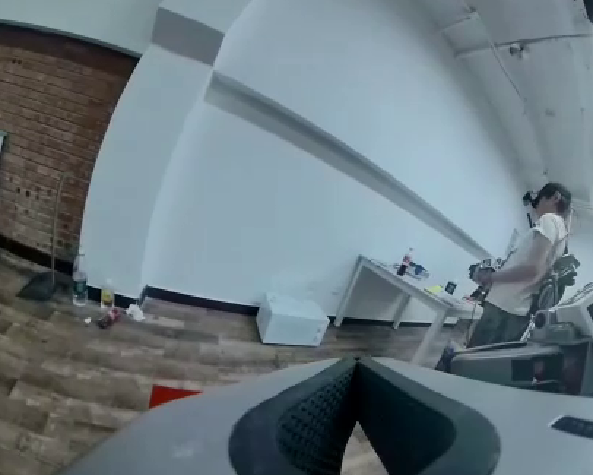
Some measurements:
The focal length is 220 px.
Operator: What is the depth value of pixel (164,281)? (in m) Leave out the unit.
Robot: 1.478
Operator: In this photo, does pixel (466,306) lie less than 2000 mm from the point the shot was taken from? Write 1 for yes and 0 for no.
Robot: 1
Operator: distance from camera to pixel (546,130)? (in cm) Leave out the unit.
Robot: 158.9
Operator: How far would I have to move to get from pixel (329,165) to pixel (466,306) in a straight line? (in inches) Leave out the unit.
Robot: 57.9
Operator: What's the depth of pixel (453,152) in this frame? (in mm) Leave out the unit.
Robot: 1818
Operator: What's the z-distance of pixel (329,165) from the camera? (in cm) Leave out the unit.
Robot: 163.7
